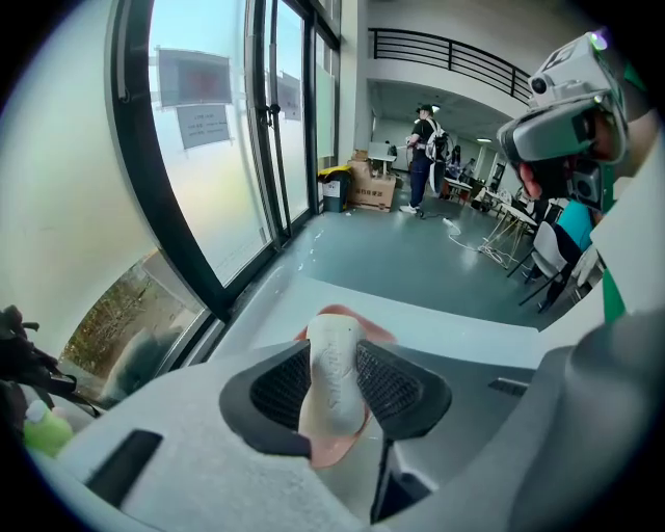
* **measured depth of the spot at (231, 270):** 98 cm.
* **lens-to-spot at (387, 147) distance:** 242 cm.
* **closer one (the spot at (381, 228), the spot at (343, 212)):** The spot at (381, 228).
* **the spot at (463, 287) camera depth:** 115 cm.
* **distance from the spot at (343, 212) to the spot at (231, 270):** 166 cm.
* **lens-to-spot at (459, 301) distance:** 105 cm.
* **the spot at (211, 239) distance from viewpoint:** 78 cm.
